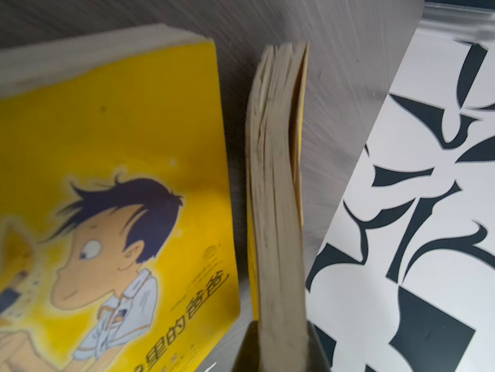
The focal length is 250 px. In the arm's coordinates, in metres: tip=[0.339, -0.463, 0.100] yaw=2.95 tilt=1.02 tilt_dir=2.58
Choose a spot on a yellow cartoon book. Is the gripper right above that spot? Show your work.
Yellow cartoon book: at (71, 302)
Where the gripper would land: (161, 251)
Error right in the picture ≈ -0.034 m
Error up in the picture ≈ 0.013 m (measured parallel to the ground, though from here the point appears below the landing spot)
Picture right, in the arm's axes = (cos(yaw), sin(yaw)) = (cos(2.95), sin(2.95)) = (-0.982, 0.190)
Picture up, in the arm's axes = (-sin(yaw), cos(yaw)) = (-0.190, -0.982)
Move = error right · picture right + error up · picture up = -0.034 · (-0.982, 0.190) + 0.013 · (-0.190, -0.982) = (0.031, -0.019) m
Goal = tip + move = (0.339, -0.463) + (0.031, -0.019) = (0.370, -0.482) m
Length of the move = √(0.031² + (-0.019)²) = 0.036 m
Lined up (within 0.02 m)? 0.036 ≥ 0.02, so no
